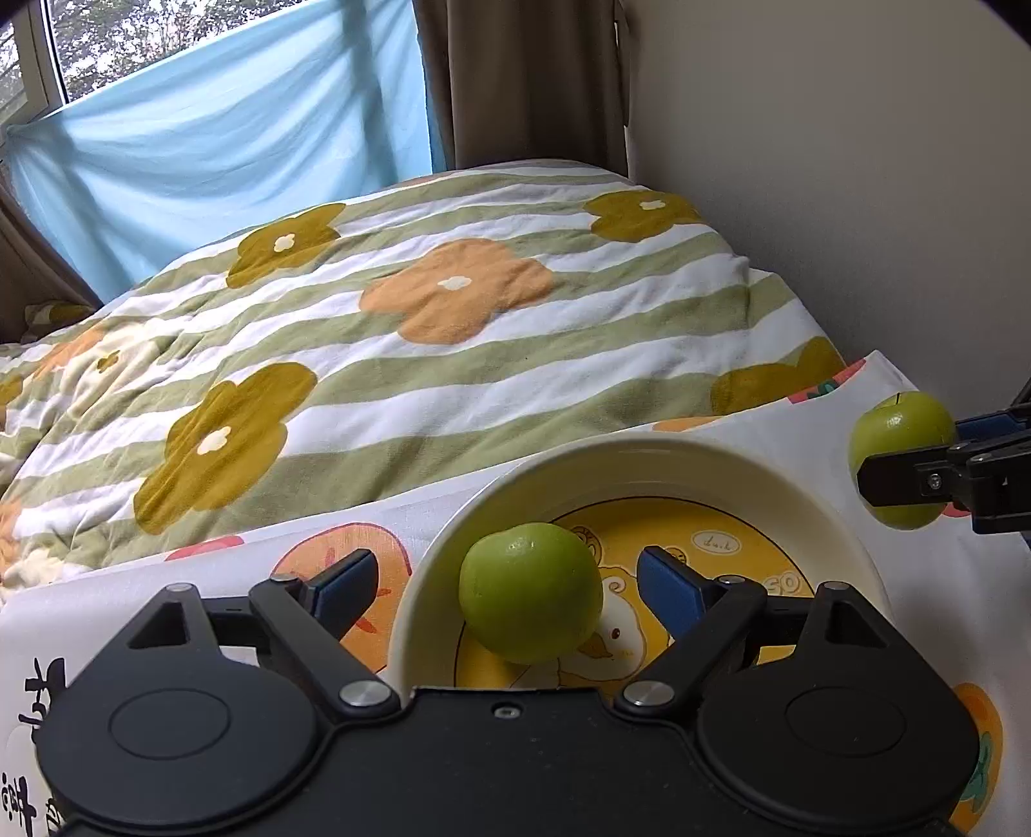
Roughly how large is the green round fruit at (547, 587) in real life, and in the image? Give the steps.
True span: about 5.0 cm
Edges: (464, 615), (598, 571)
Span in pixels = sqrt((598 - 464)^2 + (615 - 571)^2) = 141 px
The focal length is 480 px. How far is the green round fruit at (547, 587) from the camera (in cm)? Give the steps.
Depth = focal length * true span / span in pixels = 480 * 5.0 / 141 = 17.0 cm
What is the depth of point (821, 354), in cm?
49.3
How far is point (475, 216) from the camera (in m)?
0.834
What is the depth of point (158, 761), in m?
0.038
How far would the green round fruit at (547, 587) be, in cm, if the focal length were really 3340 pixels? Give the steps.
Depth = focal length * true span / span in pixels = 3340 * 5.0 / 141 = 118.4 cm
